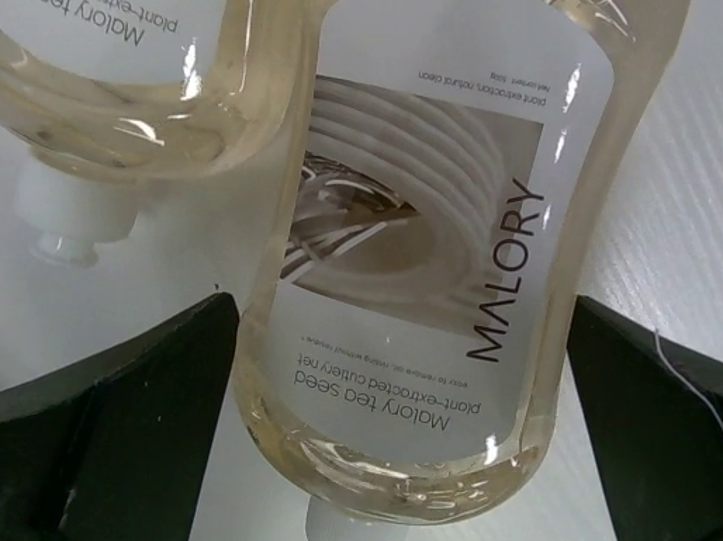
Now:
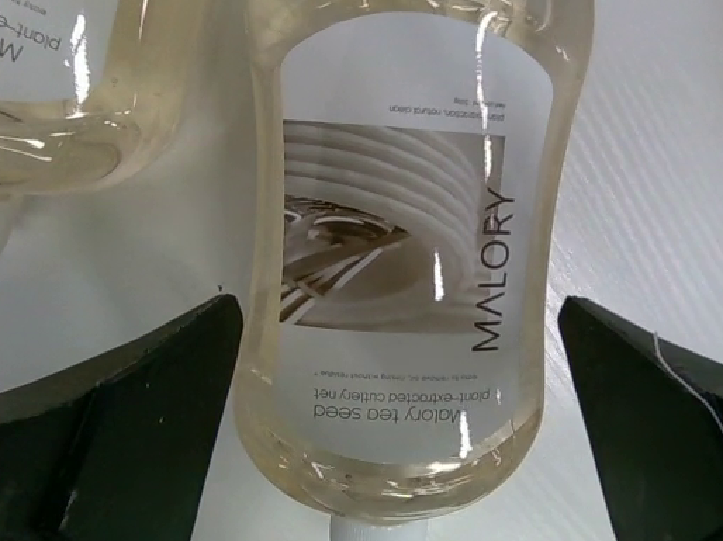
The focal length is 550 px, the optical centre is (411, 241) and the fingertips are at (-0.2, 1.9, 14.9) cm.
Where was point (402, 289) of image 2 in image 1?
[401, 271]
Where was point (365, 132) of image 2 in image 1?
[390, 97]
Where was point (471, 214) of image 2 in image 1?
[490, 204]
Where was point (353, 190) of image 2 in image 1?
[369, 156]
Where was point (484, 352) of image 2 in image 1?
[481, 360]
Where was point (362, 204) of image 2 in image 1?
[375, 172]
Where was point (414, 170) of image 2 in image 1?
[434, 145]
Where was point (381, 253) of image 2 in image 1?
[386, 228]
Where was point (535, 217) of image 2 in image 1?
[568, 221]
